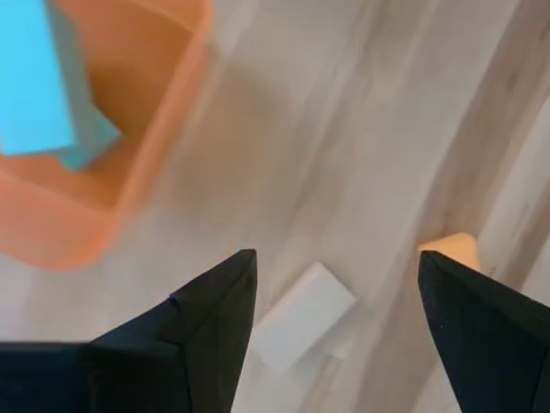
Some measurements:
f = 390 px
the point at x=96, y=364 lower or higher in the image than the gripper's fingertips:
Lower
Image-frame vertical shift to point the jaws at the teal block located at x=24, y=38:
Up
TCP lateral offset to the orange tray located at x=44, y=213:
Left: 14.8 cm
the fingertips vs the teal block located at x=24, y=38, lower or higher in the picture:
Lower
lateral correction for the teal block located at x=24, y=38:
Left: 12.3 cm
